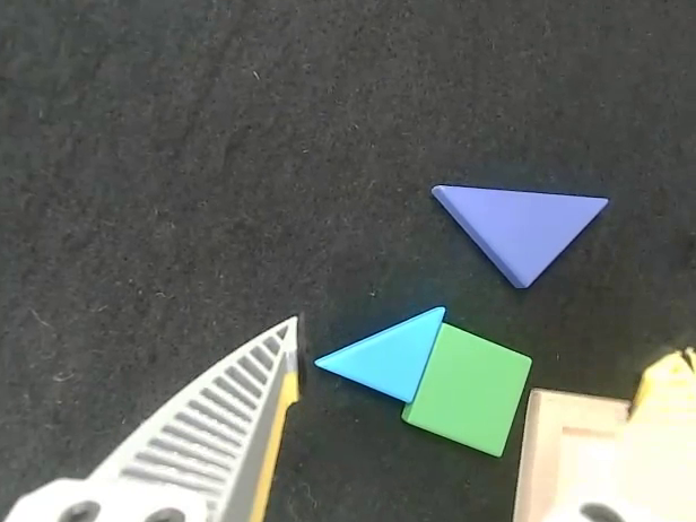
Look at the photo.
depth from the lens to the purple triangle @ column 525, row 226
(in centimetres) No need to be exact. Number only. 18
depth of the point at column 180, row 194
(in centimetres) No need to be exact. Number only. 17
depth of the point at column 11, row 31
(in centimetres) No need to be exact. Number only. 16
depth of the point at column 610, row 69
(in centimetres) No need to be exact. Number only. 20
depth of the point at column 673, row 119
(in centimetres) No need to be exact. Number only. 20
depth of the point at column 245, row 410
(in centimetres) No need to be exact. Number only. 10
